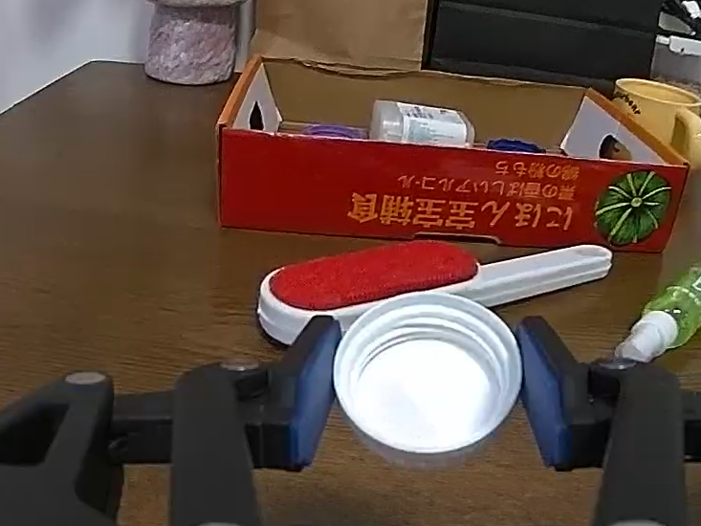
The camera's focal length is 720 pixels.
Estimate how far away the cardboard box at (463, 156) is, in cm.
49.8
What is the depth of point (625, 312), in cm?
42.6
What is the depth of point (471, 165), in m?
0.469
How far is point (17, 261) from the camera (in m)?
0.378
